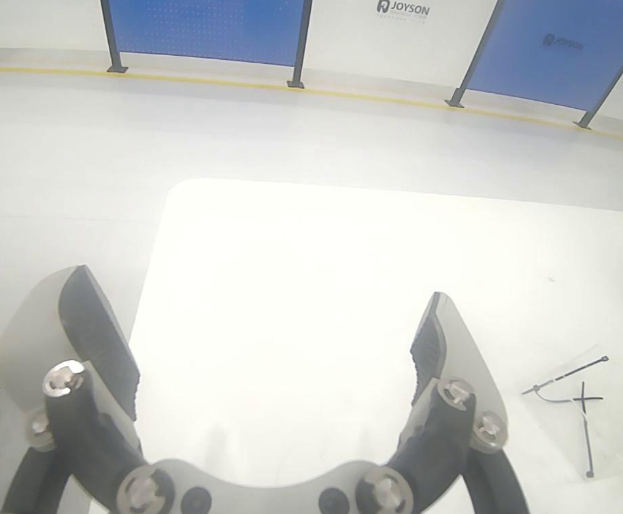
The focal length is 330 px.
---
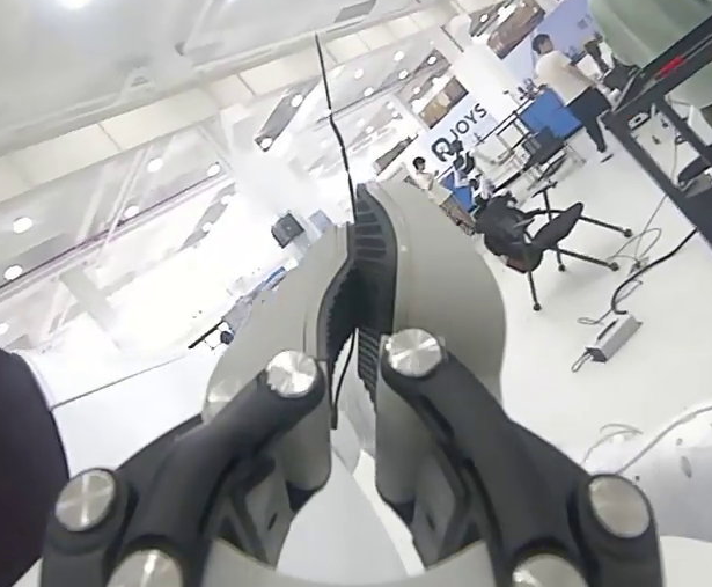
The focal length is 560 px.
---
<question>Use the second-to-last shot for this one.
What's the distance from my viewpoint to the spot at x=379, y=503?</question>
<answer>Looks like 6 cm.</answer>
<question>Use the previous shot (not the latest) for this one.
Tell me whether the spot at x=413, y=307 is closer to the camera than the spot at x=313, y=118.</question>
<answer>Yes</answer>
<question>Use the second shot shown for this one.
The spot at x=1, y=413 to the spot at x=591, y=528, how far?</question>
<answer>Roughly 23 cm.</answer>
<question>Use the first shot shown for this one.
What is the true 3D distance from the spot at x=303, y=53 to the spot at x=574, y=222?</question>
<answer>265 cm</answer>
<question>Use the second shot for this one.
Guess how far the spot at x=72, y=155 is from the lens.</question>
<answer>About 415 cm from the camera.</answer>
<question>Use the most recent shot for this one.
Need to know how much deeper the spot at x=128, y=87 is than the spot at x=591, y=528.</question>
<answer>It's 418 cm deeper.</answer>
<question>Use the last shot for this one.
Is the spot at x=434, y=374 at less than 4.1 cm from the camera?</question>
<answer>No</answer>
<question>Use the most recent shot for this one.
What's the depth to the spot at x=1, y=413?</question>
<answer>Roughly 22 cm from the viewpoint.</answer>
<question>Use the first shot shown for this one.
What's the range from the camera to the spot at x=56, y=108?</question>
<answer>Roughly 194 cm.</answer>
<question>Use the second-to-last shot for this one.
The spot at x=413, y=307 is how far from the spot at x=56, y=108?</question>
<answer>Roughly 258 cm.</answer>
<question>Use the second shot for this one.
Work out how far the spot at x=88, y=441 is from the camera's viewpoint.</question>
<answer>23 cm or so.</answer>
